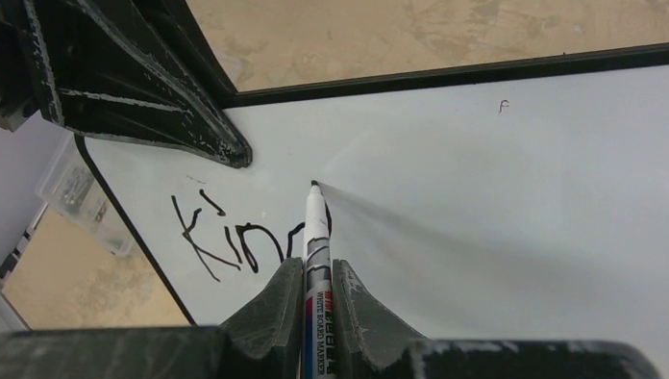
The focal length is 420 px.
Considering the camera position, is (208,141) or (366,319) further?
(208,141)

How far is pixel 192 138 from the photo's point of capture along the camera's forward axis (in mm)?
188

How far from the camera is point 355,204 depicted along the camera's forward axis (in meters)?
0.196

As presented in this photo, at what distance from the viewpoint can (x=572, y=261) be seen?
18.0 cm

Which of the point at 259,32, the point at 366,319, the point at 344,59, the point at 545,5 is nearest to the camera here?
the point at 366,319

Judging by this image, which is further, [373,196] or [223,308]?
[223,308]

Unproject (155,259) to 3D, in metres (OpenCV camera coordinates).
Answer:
(-0.118, 0.046, 0.270)

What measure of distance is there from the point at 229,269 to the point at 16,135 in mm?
513

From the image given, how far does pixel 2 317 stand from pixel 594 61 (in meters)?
0.729

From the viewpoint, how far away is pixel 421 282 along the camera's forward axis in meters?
0.215

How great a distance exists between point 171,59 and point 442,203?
126mm

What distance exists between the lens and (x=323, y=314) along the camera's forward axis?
0.115m

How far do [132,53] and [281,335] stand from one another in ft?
0.401

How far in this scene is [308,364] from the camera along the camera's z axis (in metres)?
0.103

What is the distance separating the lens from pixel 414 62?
43.6 centimetres

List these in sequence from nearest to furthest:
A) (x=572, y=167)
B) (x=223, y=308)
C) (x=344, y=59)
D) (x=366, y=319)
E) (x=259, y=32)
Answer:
(x=366, y=319), (x=572, y=167), (x=223, y=308), (x=344, y=59), (x=259, y=32)

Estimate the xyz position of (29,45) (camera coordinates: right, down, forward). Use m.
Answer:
(-0.109, -0.051, 0.146)

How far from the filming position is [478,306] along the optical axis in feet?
0.701

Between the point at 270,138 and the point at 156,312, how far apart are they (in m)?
0.377

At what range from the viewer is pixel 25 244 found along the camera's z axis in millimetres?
619

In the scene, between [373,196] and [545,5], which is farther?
[545,5]

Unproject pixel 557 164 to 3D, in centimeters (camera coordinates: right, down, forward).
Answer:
(8.3, -0.9, 15.7)

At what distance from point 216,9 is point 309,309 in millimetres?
552
